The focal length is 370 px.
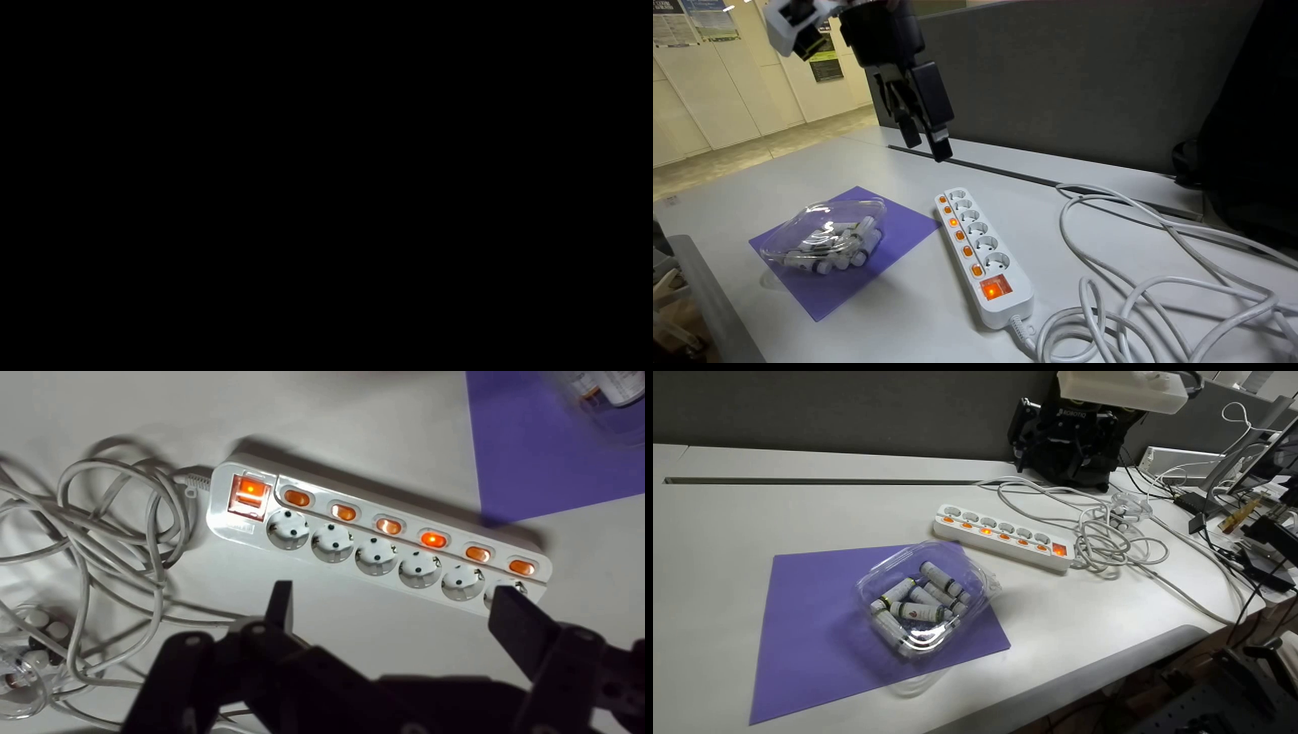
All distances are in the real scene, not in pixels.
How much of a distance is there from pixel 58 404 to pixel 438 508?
14.29 inches

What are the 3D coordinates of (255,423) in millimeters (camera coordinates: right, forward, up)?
(-62, 331, 117)

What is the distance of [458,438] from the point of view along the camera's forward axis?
32.3 cm

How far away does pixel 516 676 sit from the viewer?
43.9 cm

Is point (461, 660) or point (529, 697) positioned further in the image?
point (461, 660)

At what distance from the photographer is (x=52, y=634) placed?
43.9cm

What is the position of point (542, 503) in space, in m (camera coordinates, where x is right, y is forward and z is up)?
(0.202, 0.342, 0.047)

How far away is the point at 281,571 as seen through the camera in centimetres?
39.6

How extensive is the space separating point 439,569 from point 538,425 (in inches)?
5.77

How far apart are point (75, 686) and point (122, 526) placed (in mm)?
271

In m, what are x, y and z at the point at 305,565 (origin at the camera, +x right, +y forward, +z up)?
(-0.022, 0.391, -0.012)

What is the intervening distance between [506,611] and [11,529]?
0.485 meters

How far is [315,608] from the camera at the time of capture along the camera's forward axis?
41.5 cm

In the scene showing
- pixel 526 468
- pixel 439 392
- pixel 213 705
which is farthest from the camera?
pixel 526 468

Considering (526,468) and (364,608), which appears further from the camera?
(364,608)

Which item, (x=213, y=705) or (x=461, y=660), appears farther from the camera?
(x=461, y=660)

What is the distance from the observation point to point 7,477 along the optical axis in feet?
1.223

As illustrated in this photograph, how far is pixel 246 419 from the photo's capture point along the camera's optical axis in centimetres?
33.0

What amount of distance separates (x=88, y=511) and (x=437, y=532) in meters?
0.348

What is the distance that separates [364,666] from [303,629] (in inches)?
3.57

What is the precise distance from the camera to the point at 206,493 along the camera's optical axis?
0.358m

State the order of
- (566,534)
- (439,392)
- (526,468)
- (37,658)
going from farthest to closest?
(37,658)
(566,534)
(526,468)
(439,392)

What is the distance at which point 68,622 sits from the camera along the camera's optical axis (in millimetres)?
455
